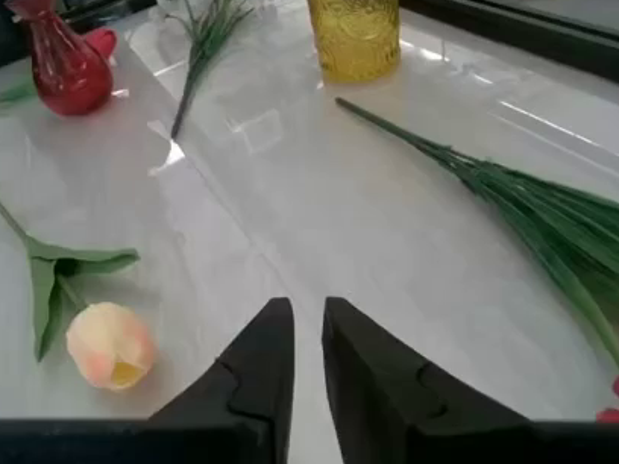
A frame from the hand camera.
Operator: The point at [49, 40] is how far from the camera?
Robot: 401 mm
Operator: How much distance lies between the point at [5, 181] and the point at [454, 114], point to point?
Robot: 345 mm
Operator: the depth at the point at [276, 367]?
Robot: 71 mm
Operator: Guess how far the point at [454, 114] is from the lens.
Robot: 320 mm
Operator: Where along the depth axis is the point at [495, 114], counting from the camera?
Robot: 312 mm
Operator: Give me the depth of the point at [117, 220].
Robot: 307 mm
Operator: What distance is the point at [5, 181] from the camera at?
Robot: 376 mm
Operator: What's the length of the vector from the point at [117, 220] to the point at [49, 40]?
Robot: 209 mm
